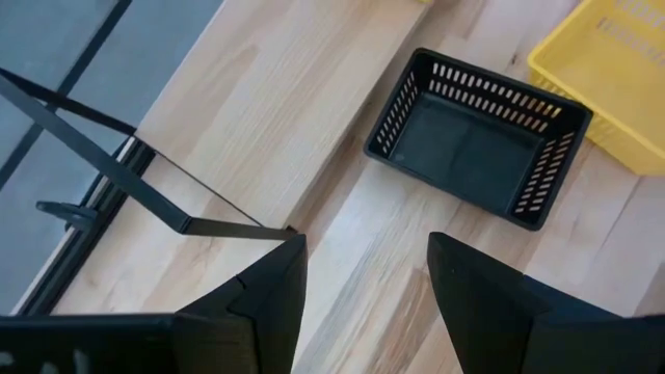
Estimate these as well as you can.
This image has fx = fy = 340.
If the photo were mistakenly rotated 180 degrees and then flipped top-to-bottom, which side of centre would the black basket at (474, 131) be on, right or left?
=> left
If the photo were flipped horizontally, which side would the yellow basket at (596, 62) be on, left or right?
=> left
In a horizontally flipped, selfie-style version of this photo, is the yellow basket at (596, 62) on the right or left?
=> left
